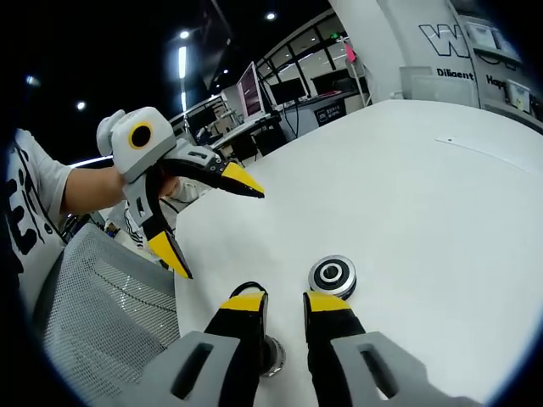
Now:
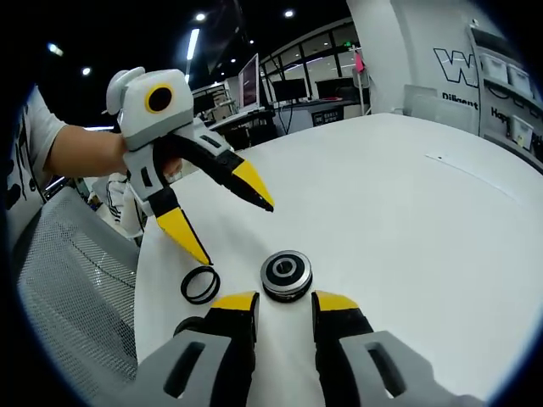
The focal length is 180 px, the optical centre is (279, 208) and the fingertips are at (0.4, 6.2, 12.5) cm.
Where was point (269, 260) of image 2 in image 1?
[315, 267]
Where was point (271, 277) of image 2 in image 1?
[319, 283]
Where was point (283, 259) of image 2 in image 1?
[329, 265]
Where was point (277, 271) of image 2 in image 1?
[325, 277]
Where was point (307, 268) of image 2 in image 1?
[352, 271]
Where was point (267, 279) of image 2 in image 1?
[315, 284]
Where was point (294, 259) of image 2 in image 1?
[339, 264]
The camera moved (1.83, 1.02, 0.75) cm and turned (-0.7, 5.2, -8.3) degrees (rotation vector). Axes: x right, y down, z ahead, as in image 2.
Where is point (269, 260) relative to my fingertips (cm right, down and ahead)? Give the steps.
Same point in image 1: (315, 267)
Lens distortion: small
Corrected for the turn = (315, 267) rotated by (0.7, -5.2, 8.3) degrees = (290, 267)
Disparity in x = 290 - 269 = 21 px
Pixels from centre = 290 - 279 = 11 px
Depth = (focal length * move right - pixels from centre * move ahead) / disparity = (180 * 1.83 - 11 * 0.75) / 21 = (329.4 - 8.25) / 21 = 321.15 / 21 = 15.3 cm
Right of the camera = (x - centre x) * depth / focal length = (269 - 279) * 15.3 / 180 = -0.8 cm
Down from the camera = (y - centre y) * depth / focal length = (260 - 208) * 15.3 / 180 = 4.4 cm
Offset = (right, down, depth) - fingertips = (-0.8, 4.4, 15.3) - (0.4, 6.2, 12.5) = (-1.2, -1.8, 2.8) cm
Is that point where the fingertips would close? no
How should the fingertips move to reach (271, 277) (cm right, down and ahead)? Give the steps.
Same point in image 1: (319, 283)
Lens distortion: too large to triangulate
Estimated depth: about 13.6 cm
Right of the camera: about -0.6 cm
Down from the camera: about 5.5 cm
Offset = (right, down, depth) - fingertips = (-0.6, 5.5, 13.6) - (0.4, 6.2, 12.5) = (-1.0, -0.7, 1.1) cm
Is that point where the fingertips would close? maybe
